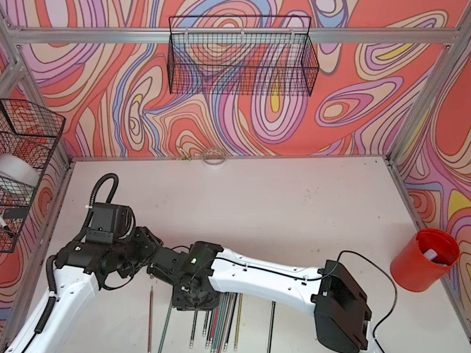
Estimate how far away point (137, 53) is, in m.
0.970
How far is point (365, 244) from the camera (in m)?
1.021
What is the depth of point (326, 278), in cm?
51.3
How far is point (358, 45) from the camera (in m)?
0.960
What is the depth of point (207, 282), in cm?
57.7
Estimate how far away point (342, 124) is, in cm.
115.4
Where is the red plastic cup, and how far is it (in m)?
(418, 265), 0.823 m
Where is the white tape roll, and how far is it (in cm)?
(15, 167), 75.2 cm
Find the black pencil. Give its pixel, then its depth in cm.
(272, 317), 87.1 cm
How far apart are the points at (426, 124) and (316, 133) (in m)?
0.332
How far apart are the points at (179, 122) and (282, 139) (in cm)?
36.8
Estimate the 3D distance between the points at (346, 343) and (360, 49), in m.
0.813
